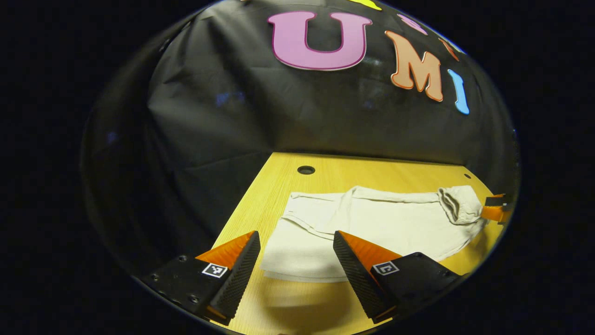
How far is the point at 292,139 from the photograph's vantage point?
49.7 cm

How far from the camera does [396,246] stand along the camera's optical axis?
185 millimetres

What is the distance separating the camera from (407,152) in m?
0.47

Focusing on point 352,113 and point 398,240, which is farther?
point 352,113

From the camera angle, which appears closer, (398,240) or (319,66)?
(398,240)

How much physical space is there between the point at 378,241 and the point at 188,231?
61.2 cm

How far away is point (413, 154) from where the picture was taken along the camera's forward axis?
46.7cm

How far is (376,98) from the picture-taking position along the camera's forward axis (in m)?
0.36

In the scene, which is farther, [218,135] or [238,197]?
[238,197]

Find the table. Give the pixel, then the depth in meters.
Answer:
[325, 174], 0.422 meters

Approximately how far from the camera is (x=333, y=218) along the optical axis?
25.6cm

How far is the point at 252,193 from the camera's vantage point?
13.72 inches

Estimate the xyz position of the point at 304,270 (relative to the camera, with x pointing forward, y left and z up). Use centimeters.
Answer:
(17.9, -1.1, -17.1)

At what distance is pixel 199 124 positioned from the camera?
38.9cm

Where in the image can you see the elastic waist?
[458,204]

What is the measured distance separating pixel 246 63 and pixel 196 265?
0.51 meters

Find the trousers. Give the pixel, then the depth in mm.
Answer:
[372,223], 238 mm

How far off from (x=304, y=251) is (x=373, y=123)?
18.00 inches

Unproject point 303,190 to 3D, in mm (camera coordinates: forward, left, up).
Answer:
(355, -16, -53)

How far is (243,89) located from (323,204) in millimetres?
431
